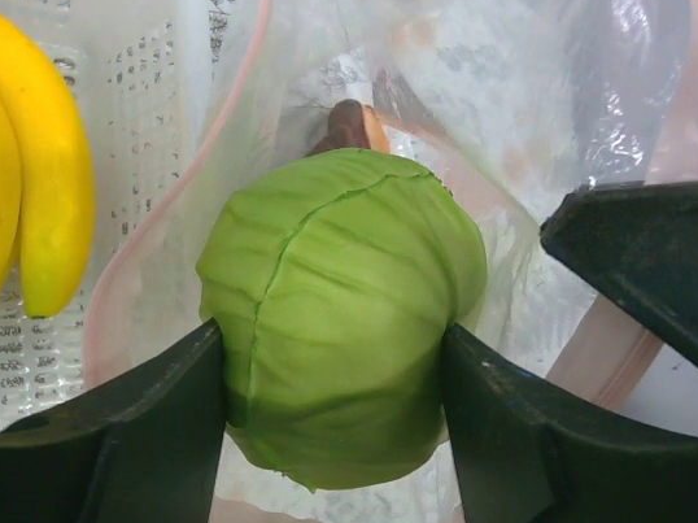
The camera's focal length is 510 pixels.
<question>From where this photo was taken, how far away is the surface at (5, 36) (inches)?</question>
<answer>9.1 in</answer>
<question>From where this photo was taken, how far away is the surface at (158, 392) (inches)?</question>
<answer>3.5 in</answer>
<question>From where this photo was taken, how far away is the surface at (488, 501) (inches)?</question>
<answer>3.8 in</answer>
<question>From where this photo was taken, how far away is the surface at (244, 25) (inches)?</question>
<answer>14.1 in</answer>
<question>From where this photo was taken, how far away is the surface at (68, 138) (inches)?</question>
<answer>9.5 in</answer>
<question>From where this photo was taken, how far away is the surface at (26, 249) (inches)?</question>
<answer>9.1 in</answer>
